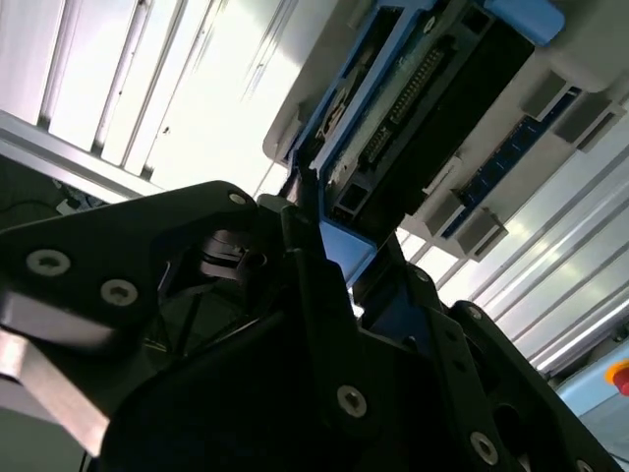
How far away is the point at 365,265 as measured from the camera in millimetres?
124

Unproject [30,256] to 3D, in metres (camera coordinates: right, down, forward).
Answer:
(-0.046, 0.004, 0.063)

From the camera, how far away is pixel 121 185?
31.8 cm

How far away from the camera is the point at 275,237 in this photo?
10.9 centimetres

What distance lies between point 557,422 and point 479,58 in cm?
8.6

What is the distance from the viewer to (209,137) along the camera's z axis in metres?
0.297

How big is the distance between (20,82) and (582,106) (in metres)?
0.400

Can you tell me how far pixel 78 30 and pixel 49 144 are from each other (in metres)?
0.090

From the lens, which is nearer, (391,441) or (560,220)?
(391,441)

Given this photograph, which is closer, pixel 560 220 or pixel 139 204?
pixel 139 204

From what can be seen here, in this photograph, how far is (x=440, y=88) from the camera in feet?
0.326

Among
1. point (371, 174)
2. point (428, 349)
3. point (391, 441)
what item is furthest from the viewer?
point (371, 174)

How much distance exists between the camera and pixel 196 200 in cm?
9.7

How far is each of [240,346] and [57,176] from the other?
31.1cm

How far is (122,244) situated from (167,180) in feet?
0.846

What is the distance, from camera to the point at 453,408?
0.237 feet

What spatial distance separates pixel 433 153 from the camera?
10.6cm

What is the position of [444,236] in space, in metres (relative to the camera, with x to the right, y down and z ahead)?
(0.105, 0.002, 0.309)

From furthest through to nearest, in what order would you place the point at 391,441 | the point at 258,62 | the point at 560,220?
the point at 560,220 > the point at 258,62 > the point at 391,441

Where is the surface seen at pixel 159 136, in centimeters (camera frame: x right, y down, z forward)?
(-11.7, -7.5, 29.7)

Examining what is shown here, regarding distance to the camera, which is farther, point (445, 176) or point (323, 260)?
point (445, 176)

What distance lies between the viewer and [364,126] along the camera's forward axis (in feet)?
0.409

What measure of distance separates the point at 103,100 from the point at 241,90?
101mm
